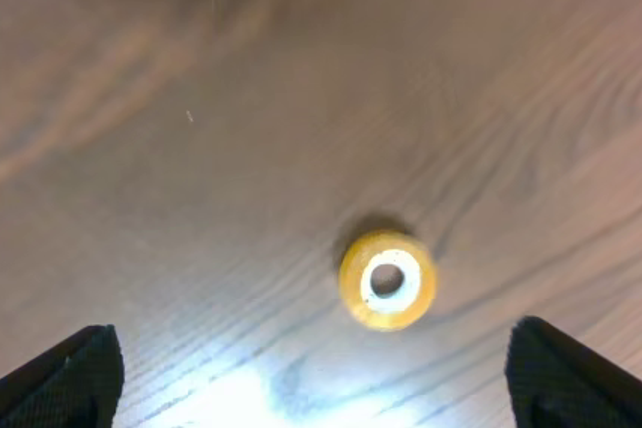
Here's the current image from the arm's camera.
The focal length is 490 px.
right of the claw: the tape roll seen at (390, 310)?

yep

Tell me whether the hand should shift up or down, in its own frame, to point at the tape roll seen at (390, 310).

down

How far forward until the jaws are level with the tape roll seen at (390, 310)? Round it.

about 16 cm

